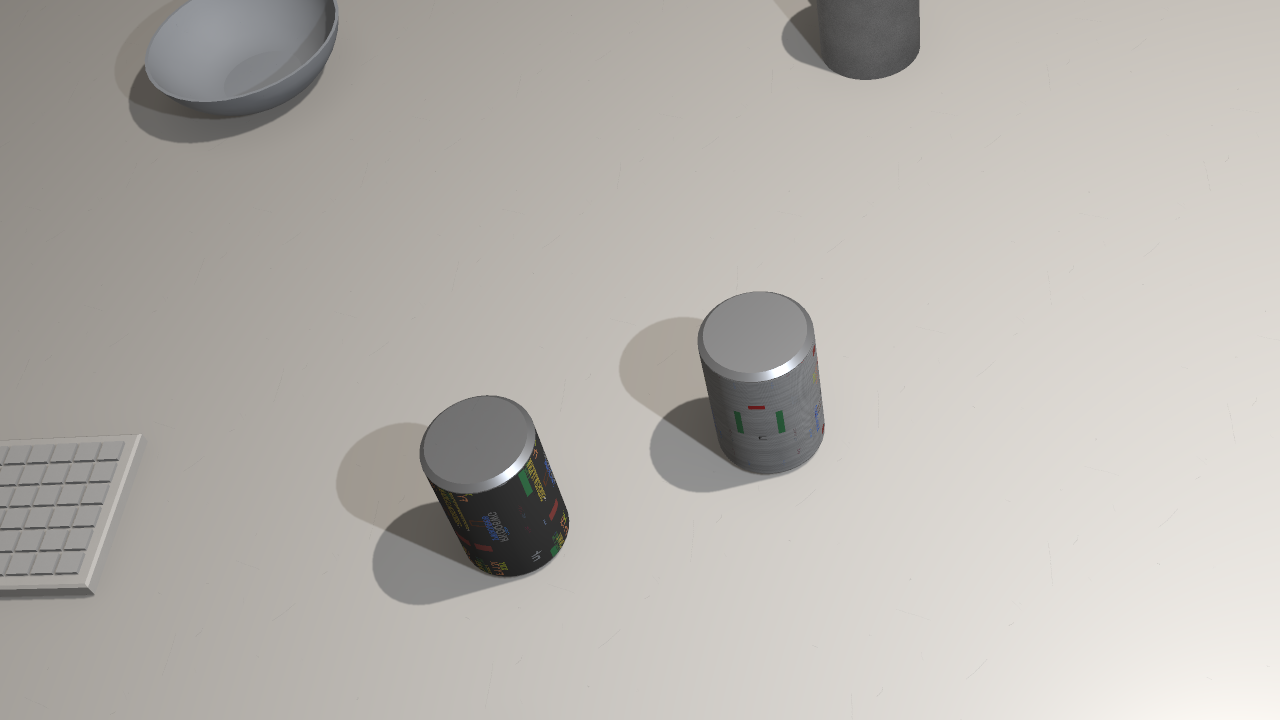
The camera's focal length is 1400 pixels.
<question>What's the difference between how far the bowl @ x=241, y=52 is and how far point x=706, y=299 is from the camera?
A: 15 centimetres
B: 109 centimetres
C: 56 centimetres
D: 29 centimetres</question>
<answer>D</answer>
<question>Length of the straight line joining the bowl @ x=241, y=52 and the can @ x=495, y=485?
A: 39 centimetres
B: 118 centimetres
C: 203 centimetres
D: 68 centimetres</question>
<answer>D</answer>
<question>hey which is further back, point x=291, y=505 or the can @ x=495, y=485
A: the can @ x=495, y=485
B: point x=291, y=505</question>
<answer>B</answer>
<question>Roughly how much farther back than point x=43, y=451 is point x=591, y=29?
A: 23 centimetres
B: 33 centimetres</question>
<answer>A</answer>
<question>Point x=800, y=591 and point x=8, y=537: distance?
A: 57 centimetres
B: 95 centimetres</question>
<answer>A</answer>
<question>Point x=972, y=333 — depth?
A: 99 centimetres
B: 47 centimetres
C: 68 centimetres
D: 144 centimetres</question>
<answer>A</answer>
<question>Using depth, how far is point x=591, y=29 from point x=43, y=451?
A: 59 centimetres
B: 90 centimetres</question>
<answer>A</answer>
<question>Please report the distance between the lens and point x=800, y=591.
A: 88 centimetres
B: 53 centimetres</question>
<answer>A</answer>
